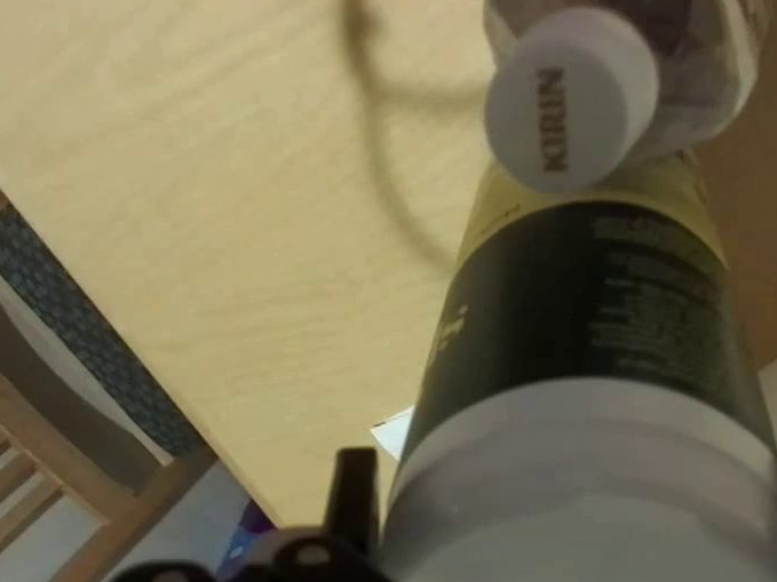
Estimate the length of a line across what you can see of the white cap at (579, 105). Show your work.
Actual size ≈ 2.8 cm
Edges: (510, 53), (632, 145)
Size in pixels = √((632 − 510)² + (145 − 53)²) = 153 px
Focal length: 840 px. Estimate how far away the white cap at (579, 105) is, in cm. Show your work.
Depth = focal length × actual size ÷ size in pixels = 840 × 2.8 ÷ 153 = 15.4 cm
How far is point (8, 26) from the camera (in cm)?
46.0
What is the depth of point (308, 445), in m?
0.57
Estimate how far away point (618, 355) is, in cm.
15.0
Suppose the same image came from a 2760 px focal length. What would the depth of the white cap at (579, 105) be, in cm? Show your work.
Depth = focal length × actual size ÷ size in pixels = 2760 × 2.8 ÷ 153 = 50.5 cm
